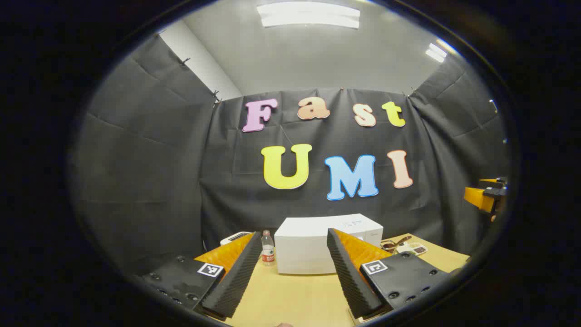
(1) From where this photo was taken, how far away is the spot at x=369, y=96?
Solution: About 108.9 cm.
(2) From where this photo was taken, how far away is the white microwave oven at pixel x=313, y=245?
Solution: About 47.4 cm.
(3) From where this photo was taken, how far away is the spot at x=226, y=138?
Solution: About 109.7 cm.
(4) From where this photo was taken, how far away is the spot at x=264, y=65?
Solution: About 193.0 cm.
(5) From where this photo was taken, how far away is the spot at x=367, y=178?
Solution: About 88.9 cm.
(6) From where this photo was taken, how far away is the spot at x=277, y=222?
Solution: About 88.2 cm.
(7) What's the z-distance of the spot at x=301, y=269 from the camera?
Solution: About 46.8 cm.
